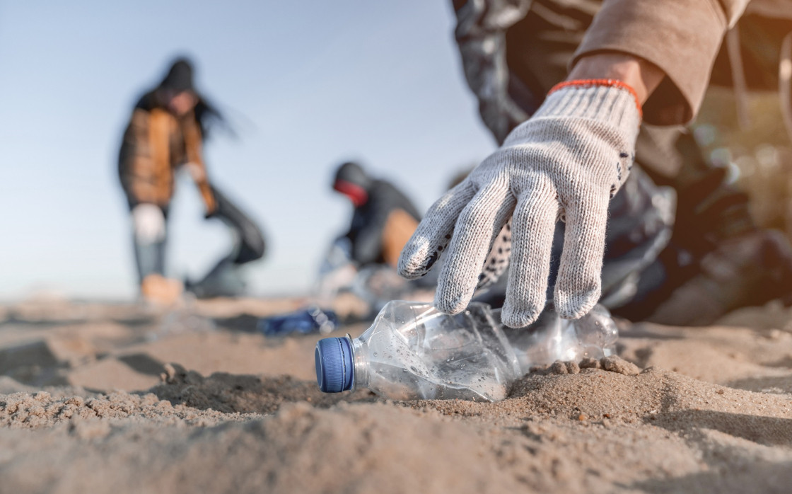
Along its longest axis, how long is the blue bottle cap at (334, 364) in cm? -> 3.0 centimetres
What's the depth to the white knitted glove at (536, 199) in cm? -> 34.0 centimetres
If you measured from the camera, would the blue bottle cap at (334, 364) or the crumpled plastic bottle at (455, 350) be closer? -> the blue bottle cap
